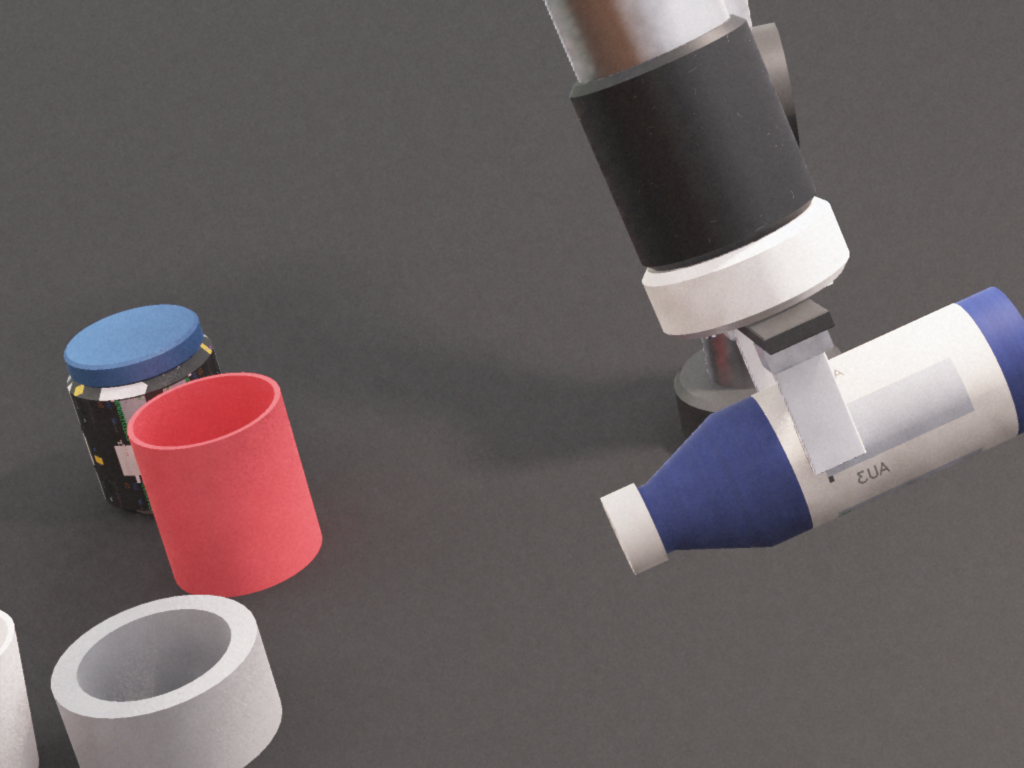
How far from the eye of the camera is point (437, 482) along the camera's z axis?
119.5 cm

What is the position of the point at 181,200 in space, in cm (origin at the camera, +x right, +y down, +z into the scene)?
(-27.3, -15.1, 172.2)

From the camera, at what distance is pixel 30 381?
144.8 cm

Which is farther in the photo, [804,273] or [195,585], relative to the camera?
[195,585]

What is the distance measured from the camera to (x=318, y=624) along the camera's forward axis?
1.084m

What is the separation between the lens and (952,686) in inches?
36.48

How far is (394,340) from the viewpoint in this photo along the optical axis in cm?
138.3

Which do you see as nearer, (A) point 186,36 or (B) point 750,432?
(B) point 750,432

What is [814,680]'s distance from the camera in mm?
952

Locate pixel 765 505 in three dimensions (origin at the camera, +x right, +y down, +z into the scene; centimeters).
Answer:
(8.8, 4.2, 72.2)

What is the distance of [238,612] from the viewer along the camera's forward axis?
1.016 metres

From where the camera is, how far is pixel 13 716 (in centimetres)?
98.9

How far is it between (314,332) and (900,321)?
0.404 m

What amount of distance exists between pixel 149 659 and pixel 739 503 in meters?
0.421

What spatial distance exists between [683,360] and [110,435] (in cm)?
34.5

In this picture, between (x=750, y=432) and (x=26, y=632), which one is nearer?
(x=750, y=432)

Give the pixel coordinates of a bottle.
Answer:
[896, 412]

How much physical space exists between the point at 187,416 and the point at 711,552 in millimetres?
307
